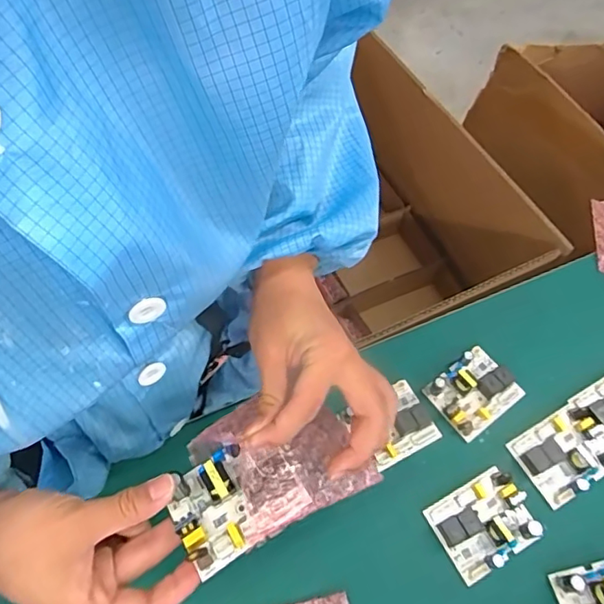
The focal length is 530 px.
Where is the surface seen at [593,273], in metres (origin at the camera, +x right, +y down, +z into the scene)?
(0.328, -0.035, 0.608)

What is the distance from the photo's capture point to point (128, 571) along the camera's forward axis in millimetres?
339

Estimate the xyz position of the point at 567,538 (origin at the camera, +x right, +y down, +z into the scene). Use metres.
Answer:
(0.226, 0.199, 0.484)

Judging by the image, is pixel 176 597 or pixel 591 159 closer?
pixel 176 597

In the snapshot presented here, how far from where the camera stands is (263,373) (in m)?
0.359

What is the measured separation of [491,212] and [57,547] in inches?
25.24

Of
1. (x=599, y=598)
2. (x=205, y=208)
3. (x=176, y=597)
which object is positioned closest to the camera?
(x=205, y=208)

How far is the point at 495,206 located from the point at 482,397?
303 millimetres

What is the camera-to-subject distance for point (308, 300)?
0.370 meters

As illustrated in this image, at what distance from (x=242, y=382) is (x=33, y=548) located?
0.683 feet

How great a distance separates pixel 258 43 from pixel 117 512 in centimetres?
27.4

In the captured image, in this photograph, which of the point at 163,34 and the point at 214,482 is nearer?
the point at 163,34

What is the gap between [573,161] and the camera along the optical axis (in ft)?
2.910

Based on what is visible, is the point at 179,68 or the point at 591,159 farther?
the point at 591,159

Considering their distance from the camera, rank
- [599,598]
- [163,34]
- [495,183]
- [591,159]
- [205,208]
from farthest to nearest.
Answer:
[591,159], [495,183], [599,598], [205,208], [163,34]

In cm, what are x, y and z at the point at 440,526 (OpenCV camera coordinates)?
(11.7, 18.9, 47.7)

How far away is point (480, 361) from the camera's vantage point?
0.556m

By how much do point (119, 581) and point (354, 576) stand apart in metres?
0.221

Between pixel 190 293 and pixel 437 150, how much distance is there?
604 millimetres

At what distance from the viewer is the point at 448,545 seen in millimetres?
478

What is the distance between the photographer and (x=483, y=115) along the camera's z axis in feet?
3.271

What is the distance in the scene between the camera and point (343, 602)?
0.458 m

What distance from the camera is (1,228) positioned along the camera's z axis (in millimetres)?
217
